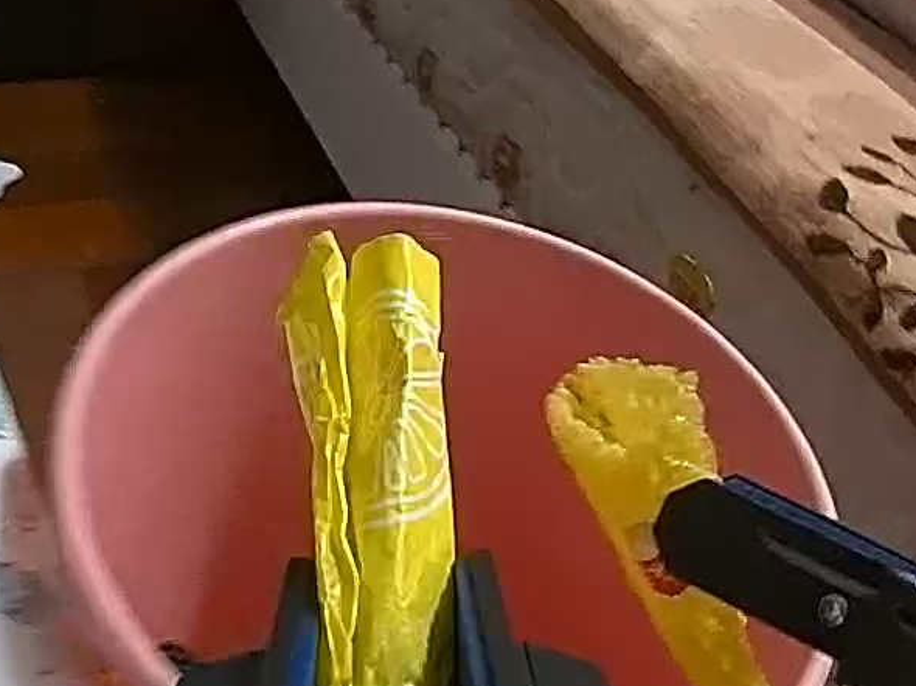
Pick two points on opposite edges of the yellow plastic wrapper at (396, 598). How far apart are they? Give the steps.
Actual size ~ 1.5 cm
Edge pixels: (320, 602), (447, 596)
Size in the image = sqrt((447 - 320)**2 + (602 - 596)**2) = 127 px
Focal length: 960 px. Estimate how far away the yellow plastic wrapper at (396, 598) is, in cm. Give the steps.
Distance from the camera = focal length * actual size / size in the image = 960 * 1.5 / 127 = 11.3 cm
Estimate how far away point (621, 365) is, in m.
0.19
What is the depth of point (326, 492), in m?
0.12
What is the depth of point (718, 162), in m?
0.52
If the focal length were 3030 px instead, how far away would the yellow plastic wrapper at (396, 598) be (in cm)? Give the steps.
Distance from the camera = focal length * actual size / size in the image = 3030 * 1.5 / 127 = 35.8 cm
